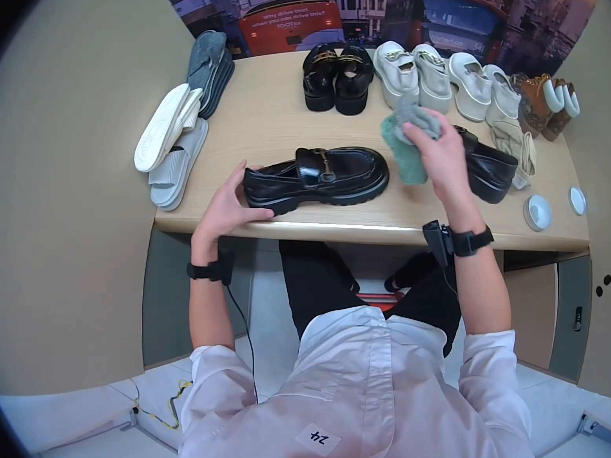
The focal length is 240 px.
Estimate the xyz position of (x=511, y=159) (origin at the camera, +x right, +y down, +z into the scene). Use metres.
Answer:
(0.372, -0.133, 0.308)

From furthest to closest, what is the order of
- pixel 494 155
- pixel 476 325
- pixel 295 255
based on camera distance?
pixel 295 255 > pixel 494 155 > pixel 476 325

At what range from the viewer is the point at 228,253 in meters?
0.45

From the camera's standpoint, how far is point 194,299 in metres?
0.39

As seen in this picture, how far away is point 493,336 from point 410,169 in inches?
11.52

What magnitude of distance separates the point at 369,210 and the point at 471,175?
8.56 inches

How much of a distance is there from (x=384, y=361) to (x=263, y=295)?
0.91 meters

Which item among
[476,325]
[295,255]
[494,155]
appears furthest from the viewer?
[295,255]

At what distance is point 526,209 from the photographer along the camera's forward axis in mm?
360

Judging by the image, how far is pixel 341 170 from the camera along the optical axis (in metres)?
0.39

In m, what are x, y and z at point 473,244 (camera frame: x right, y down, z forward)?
(0.226, 0.020, 0.270)

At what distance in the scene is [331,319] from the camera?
55.0 centimetres

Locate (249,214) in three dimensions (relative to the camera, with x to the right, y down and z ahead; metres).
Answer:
(-0.099, -0.026, 0.416)

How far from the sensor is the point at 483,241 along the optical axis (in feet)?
0.87

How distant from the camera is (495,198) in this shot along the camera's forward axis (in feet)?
1.25

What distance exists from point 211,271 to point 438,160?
39.7 cm

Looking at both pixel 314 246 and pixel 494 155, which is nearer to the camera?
pixel 494 155

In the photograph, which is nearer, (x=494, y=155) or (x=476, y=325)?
(x=476, y=325)

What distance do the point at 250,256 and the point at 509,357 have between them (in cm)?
114.3

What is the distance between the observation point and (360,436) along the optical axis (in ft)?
0.57

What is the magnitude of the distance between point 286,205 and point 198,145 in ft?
0.99

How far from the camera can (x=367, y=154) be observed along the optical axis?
402 millimetres

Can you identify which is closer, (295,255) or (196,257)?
(196,257)
